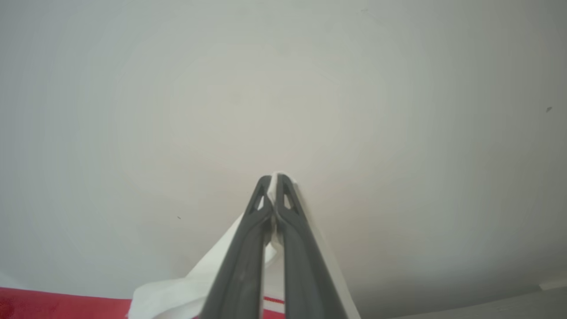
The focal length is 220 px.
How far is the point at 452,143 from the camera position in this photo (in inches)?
10.02

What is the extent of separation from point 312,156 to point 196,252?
1.037ft

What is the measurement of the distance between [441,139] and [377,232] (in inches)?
6.32

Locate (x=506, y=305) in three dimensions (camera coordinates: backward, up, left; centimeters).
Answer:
(-33.7, -21.5, -36.8)

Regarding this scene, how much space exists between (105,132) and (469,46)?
0.518 m

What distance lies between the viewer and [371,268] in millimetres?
373

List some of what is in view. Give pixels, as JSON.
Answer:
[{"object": "garment", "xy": [186, 288]}]

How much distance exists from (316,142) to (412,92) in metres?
0.121

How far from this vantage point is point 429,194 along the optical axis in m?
0.291

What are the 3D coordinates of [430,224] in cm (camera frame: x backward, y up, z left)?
(-31.3, -7.1, -21.3)

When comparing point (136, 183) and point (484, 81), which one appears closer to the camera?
point (484, 81)

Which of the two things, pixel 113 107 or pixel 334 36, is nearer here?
pixel 334 36

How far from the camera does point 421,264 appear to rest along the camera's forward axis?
35.0cm

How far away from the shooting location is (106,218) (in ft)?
1.449

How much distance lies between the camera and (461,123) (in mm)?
243

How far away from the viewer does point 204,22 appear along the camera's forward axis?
0.256m

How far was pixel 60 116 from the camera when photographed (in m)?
0.355

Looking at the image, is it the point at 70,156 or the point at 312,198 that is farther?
the point at 70,156
